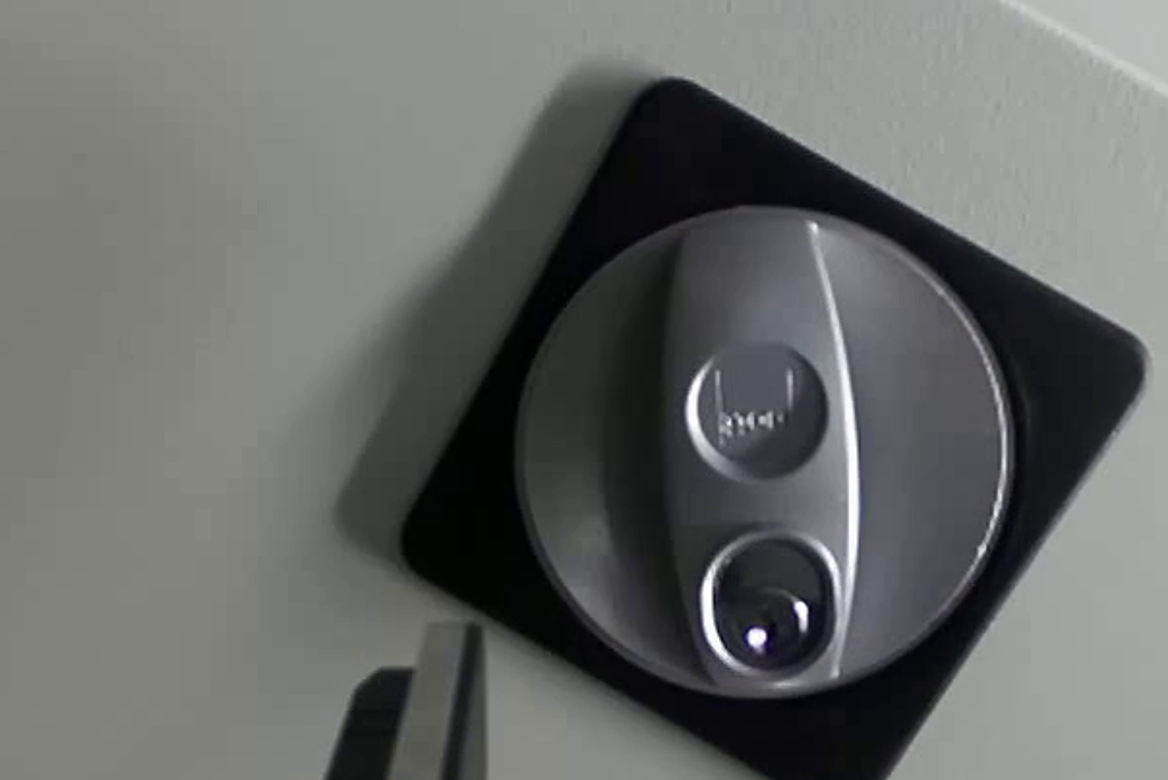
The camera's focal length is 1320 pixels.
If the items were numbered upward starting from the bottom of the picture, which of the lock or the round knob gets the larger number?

the round knob

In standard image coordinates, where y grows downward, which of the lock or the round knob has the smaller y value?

the round knob

